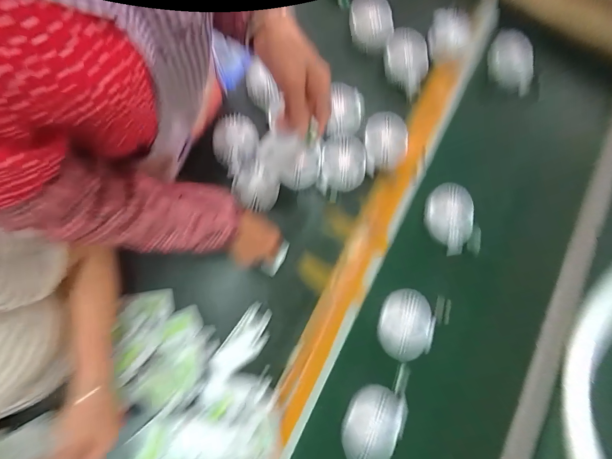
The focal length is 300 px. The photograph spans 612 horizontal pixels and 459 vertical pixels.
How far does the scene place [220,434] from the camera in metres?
0.482

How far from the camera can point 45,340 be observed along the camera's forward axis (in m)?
0.386

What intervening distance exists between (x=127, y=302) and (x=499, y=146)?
38.80 inches

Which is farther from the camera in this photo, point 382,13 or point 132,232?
point 382,13

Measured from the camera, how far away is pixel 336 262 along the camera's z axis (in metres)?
0.598

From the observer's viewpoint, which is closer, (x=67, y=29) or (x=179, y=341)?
(x=67, y=29)

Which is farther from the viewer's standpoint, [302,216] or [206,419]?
[302,216]

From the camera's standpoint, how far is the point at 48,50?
169 millimetres

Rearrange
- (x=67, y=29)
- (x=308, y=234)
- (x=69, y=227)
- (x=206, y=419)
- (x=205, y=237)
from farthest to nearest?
(x=308, y=234) → (x=206, y=419) → (x=205, y=237) → (x=69, y=227) → (x=67, y=29)

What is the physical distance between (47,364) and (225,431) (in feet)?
0.901

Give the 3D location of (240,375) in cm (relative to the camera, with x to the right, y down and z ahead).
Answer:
(-11.5, 25.5, 52.0)

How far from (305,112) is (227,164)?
0.859 feet

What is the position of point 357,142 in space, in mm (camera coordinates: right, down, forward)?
(106, -178, 608)

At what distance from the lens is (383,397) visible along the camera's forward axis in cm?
51.0

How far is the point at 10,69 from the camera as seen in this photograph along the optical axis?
0.157 meters

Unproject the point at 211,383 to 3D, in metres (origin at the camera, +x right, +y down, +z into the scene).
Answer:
(-0.160, 0.261, 0.503)

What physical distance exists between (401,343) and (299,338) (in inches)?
7.26

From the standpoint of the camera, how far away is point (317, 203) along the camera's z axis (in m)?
0.596

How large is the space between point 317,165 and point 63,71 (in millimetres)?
445

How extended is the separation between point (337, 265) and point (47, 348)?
0.461 m

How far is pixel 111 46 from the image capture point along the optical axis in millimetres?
197

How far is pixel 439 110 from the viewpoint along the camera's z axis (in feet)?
2.113

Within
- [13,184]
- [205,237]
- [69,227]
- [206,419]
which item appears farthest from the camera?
[206,419]
